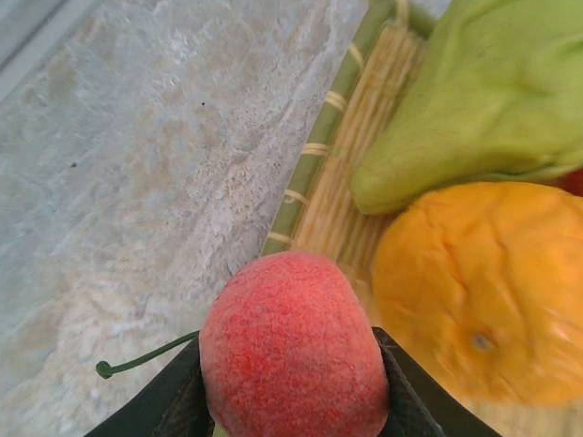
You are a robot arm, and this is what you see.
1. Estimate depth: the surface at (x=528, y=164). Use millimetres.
The camera is 105 millimetres from the surface at (x=528, y=164).
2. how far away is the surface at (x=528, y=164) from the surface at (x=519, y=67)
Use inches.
Approximately 1 inch.
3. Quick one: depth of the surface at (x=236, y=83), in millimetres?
Roughly 152 millimetres from the viewpoint.
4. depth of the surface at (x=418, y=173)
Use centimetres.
Around 11 centimetres.
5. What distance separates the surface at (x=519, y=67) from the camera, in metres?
About 0.09 metres.
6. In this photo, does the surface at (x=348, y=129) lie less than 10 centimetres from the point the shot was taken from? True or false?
False
